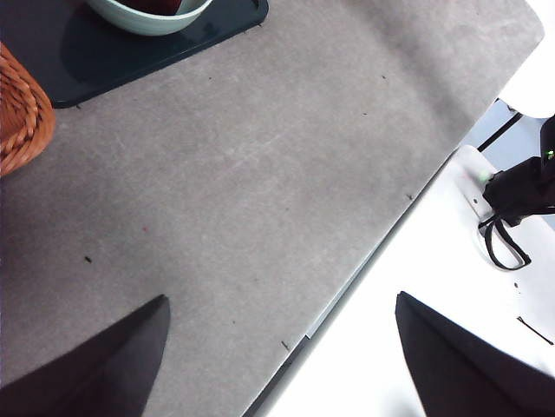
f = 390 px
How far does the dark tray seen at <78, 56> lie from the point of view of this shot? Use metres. 0.318 meters
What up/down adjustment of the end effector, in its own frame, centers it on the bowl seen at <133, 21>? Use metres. up by 0.100 meters
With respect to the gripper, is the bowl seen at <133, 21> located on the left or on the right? left
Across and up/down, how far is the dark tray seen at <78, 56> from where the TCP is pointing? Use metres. left by 0.166 meters and up by 0.075 meters
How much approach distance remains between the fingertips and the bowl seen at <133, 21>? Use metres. 0.236 meters
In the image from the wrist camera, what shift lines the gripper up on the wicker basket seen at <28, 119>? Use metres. left by 0.149 meters and up by 0.039 meters
